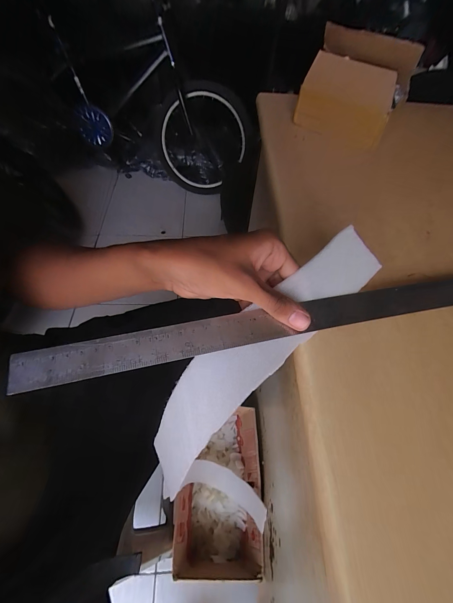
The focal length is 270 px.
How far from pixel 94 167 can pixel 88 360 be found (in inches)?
66.03

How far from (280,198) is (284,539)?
1.992 feet

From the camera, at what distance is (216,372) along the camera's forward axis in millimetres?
212

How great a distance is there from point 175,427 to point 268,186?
0.482m

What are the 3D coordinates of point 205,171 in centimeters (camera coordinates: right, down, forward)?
(-11.4, -71.7, 149.9)

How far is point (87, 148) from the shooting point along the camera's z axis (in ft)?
4.716

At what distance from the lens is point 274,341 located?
0.702 ft

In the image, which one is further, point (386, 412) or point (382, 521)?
point (386, 412)

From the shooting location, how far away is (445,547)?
0.532ft

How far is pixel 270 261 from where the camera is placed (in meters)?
0.223

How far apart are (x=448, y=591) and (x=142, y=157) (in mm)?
1714

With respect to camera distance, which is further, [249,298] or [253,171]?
[253,171]

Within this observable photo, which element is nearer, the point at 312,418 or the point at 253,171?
the point at 312,418

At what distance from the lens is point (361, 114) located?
15.93 inches

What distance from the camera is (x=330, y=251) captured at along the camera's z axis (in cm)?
23.3

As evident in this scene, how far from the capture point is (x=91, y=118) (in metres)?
1.246

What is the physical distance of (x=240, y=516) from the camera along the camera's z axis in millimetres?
591

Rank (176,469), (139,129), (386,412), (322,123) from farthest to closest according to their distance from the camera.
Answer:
1. (139,129)
2. (322,123)
3. (176,469)
4. (386,412)

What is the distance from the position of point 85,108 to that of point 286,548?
1647 millimetres

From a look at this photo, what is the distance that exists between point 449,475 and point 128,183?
177.9 centimetres

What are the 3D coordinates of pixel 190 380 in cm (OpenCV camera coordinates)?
(-3.0, 6.6, 22.6)

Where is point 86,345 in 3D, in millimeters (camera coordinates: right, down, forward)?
(-105, 33, 204)

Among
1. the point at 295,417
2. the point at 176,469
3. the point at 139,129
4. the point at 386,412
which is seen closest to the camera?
the point at 386,412
